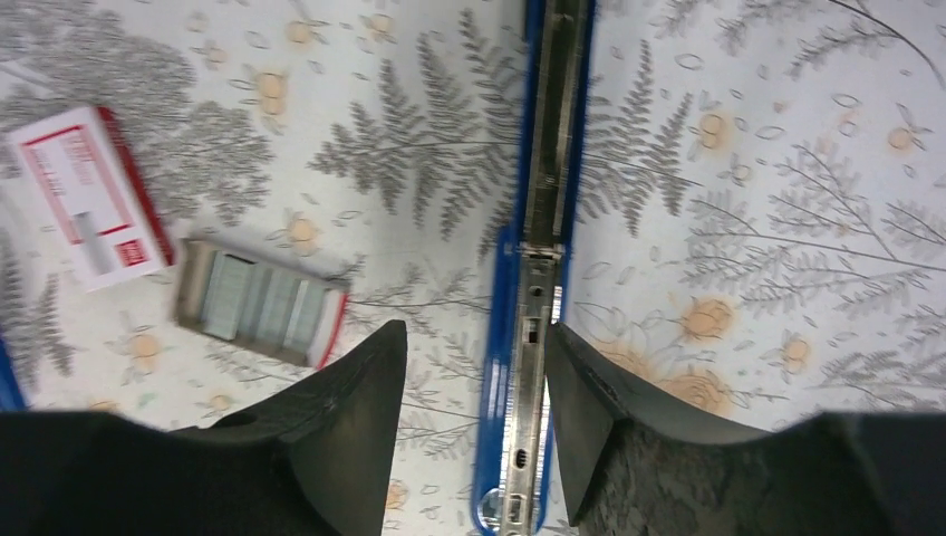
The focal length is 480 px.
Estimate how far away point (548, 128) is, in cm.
17.2
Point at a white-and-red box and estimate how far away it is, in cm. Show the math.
Pixel: (70, 150)
Endpoints: (55, 116), (128, 279)
Apparent size = sqrt((128 - 55)^2 + (279 - 116)^2) = 179 px
True size: about 6.8 cm
Distance from the camera = focal length * true size / apparent size = 480 * 6.8 / 179 = 18.2 cm
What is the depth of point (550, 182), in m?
0.176
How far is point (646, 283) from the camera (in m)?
0.212
